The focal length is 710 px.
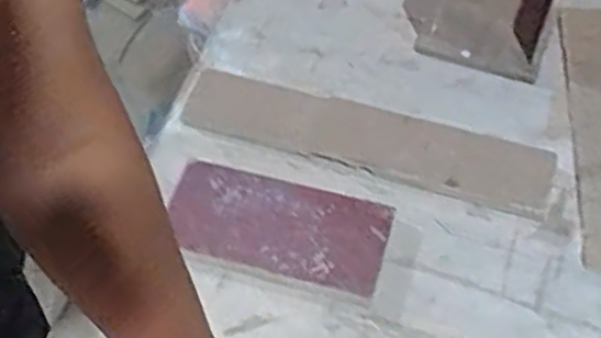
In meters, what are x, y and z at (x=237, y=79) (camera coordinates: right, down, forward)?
(-0.062, -0.089, 0.713)

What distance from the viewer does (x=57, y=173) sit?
1.070 ft

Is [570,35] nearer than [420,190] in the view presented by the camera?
No

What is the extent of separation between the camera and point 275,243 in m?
0.602

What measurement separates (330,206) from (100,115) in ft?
1.069

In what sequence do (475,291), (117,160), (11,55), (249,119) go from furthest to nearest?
(249,119), (475,291), (117,160), (11,55)

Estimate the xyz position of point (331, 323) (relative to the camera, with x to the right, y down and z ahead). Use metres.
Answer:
(0.025, 0.127, 0.585)

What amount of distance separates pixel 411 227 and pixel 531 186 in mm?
113

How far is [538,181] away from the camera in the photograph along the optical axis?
0.642 m

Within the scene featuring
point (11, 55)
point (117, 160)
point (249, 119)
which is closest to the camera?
point (11, 55)

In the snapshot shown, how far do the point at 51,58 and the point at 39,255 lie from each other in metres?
0.125

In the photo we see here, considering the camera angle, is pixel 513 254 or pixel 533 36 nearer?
pixel 513 254

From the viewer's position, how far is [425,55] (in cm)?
72.7

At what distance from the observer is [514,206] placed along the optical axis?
63.1 cm

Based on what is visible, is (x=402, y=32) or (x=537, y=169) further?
(x=402, y=32)

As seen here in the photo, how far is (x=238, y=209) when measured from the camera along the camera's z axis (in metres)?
0.621

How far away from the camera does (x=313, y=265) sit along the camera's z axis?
591 millimetres

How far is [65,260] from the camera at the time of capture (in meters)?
0.361

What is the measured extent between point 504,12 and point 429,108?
0.477 feet

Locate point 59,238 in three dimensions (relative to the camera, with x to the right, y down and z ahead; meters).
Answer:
(-0.120, 0.035, 0.353)

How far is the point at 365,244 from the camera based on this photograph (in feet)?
1.975

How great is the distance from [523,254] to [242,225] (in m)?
0.242

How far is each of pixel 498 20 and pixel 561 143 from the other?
150 mm
